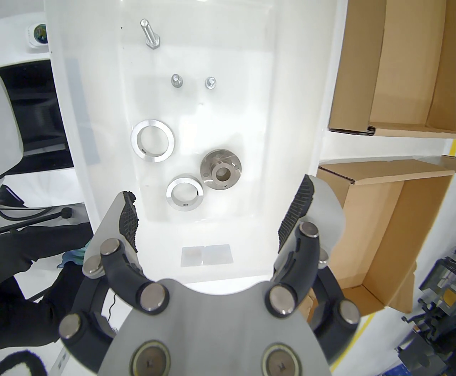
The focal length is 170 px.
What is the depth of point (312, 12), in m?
0.18
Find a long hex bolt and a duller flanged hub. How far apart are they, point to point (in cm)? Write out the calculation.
Long hex bolt: at (149, 34), depth: about 16.0 cm
Duller flanged hub: at (207, 171), depth: about 22.4 cm
Difference across the image: about 14.1 cm
Depth difference = 22.4 - 16.0 = 6.4 cm
Total distance = sqrt(difference across the image^2 + depth difference^2) = sqrt(14.1^2 + 6.4^2) = 15.5 cm
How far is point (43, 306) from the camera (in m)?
0.65
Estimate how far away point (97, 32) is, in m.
0.17
